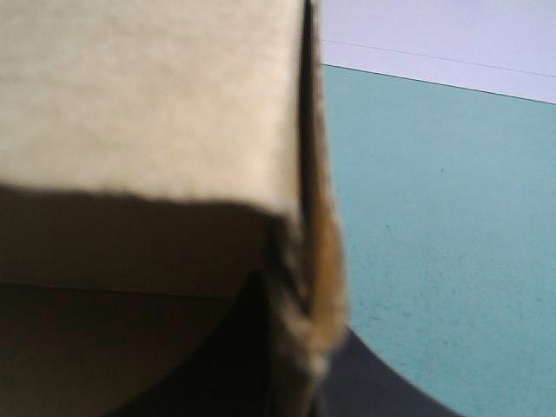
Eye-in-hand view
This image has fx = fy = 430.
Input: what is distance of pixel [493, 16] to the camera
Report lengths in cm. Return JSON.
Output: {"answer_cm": 53.3}
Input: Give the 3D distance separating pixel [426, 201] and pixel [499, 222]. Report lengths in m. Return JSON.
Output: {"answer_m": 0.058}
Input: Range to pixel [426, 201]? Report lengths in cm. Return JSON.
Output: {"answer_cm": 34.8}
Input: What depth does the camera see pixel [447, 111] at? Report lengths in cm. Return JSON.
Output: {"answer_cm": 43.8}
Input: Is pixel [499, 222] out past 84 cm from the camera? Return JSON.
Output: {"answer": false}
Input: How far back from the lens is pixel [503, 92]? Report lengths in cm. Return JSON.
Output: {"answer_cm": 47.6}
